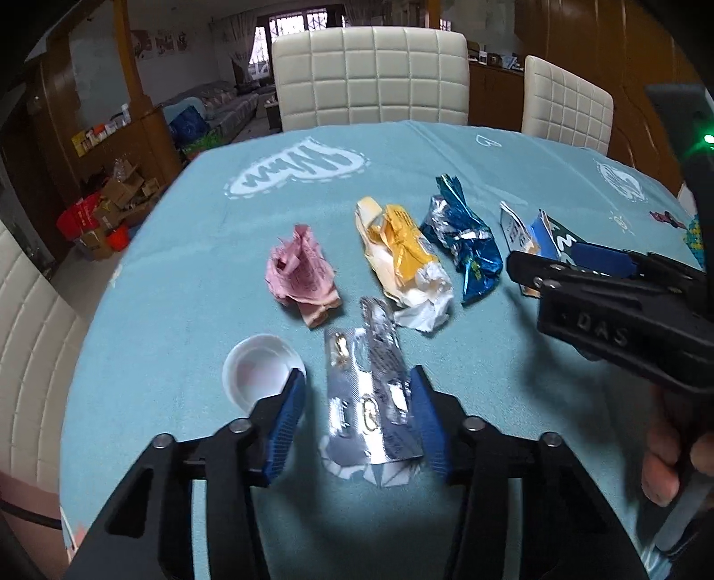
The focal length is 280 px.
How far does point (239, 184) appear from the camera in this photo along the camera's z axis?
27.1cm

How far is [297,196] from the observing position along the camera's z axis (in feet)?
0.79

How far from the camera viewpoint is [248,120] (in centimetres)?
298.2

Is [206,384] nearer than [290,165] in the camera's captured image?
Yes

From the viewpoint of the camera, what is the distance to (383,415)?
0.371ft

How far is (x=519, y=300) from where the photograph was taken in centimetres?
15.7

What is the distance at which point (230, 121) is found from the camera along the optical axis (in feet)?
7.91

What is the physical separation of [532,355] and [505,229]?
0.11m

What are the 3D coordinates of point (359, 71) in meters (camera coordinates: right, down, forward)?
(0.003, -0.443, 0.386)

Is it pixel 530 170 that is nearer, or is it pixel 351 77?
pixel 530 170

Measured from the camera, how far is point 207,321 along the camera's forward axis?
0.522 ft

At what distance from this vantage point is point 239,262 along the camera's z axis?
19.0 centimetres

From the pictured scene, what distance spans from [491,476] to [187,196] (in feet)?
1.23

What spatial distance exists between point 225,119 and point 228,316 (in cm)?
324.5

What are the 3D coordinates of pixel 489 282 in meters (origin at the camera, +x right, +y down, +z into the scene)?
(0.082, -0.013, 0.157)

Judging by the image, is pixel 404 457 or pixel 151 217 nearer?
pixel 404 457

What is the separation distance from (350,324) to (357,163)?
0.20 meters
